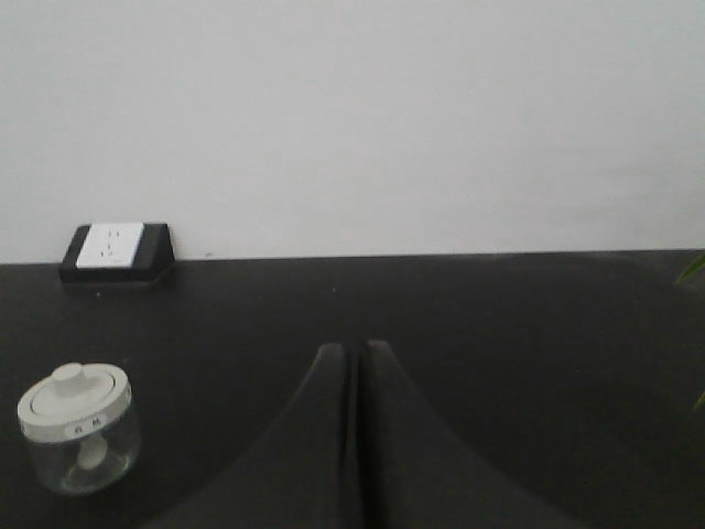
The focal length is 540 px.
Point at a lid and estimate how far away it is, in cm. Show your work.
Position in the image: (77, 401)
Edges: (62, 366), (85, 435)
Size in pixels = √((85 − 62)² + (435 − 366)²) = 73 px
True size ≈ 5.9 cm
Depth = focal length × true size ÷ size in pixels = 540 × 5.9 ÷ 73 = 43.6 cm
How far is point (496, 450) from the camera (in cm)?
47.0
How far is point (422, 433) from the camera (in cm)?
8.2
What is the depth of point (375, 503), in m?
0.075
